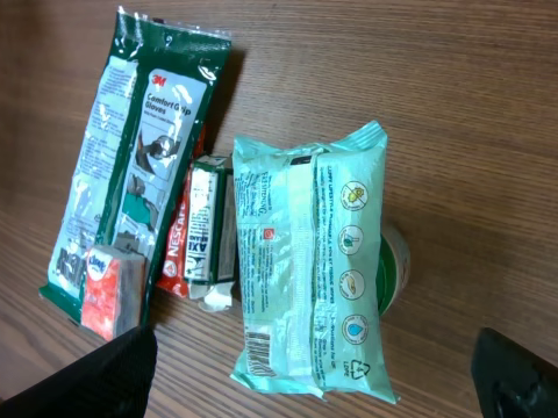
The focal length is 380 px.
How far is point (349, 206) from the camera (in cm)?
16.2
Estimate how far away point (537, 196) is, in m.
0.229
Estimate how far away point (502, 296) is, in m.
0.235
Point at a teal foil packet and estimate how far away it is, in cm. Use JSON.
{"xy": [308, 186], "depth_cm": 16.9}
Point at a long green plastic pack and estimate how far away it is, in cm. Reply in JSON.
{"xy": [166, 57], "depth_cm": 32.4}
